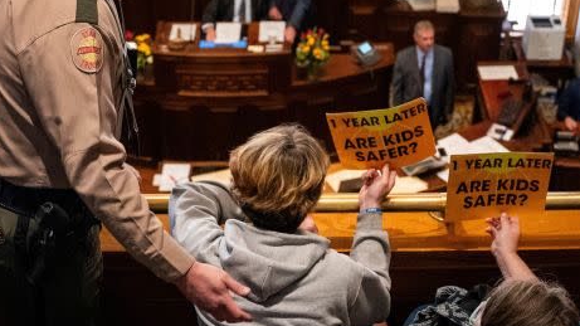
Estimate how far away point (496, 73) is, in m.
7.219
